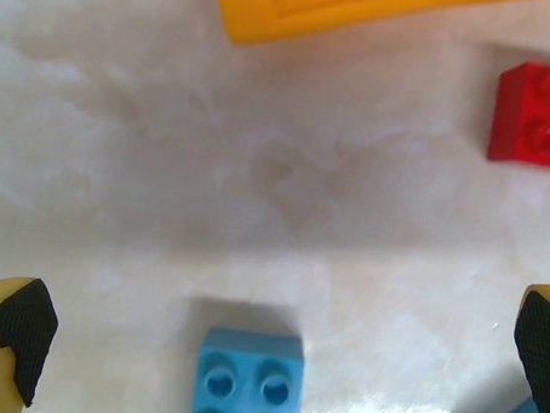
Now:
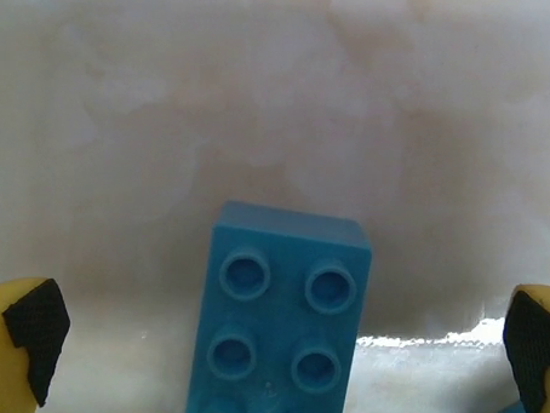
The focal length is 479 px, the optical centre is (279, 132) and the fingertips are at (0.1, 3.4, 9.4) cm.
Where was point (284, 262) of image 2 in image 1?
[246, 371]
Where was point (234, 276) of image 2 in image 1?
[214, 382]
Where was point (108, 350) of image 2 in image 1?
out of view
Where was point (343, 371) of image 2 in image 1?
out of view
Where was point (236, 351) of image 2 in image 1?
out of view
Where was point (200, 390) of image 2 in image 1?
out of view
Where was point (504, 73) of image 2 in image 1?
[395, 230]
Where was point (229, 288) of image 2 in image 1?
[210, 391]
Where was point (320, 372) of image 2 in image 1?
out of view
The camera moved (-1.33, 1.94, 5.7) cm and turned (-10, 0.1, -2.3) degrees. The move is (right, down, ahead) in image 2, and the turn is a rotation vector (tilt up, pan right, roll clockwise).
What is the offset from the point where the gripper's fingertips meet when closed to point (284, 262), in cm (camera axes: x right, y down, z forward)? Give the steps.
Same point in image 1: (246, 371)
Lens distortion: small
Without the rotation = (246, 371) rotated by (10, -0.1, 2.3) degrees = (240, 273)
Shift in x = 240 - 284 = -44 px
Pixels from centre = 240 - 279 = -39 px
Depth = (focal length × move right - pixels from centre × move ahead) / shift = (479 × (-1.33) - (-39) × 5.7) / (-44) = (-637.07 - (-222.3)) / (-44) = -414.77 / (-44) = 9.4 cm
Right of the camera = (x - centre x) × depth / focal length = (284 - 279) × 9.4 / 479 = 0.1 cm
Down from the camera = (y - centre y) × depth / focal length = (262 - 132) × 9.4 / 479 = 2.6 cm
From the fingertips = (right, down, depth) - fingertips = (0.1, 2.6, 9.4) - (0.1, 3.4, 9.4) = (0.0, -0.8, 0.0) cm
Would the fingertips close on that exact spot? yes
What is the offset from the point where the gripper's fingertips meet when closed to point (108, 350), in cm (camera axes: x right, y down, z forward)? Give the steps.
Same point in image 1: out of view, so can't triangulate
Estimated depth ≈ 11.5 cm
Right of the camera = (x - centre x) × depth / focal length = (108 - 279) × 11.5 / 479 = -4.1 cm
Down from the camera = (y - centre y) × depth / focal length = (350 - 132) × 11.5 / 479 = 5.2 cm
From the fingertips = (right, down, depth) - fingertips = (-4.1, 5.2, 11.5) - (0.1, 3.4, 9.4) = (-4.2, 1.8, 2.1) cm
Would the fingertips close on that exact spot? no
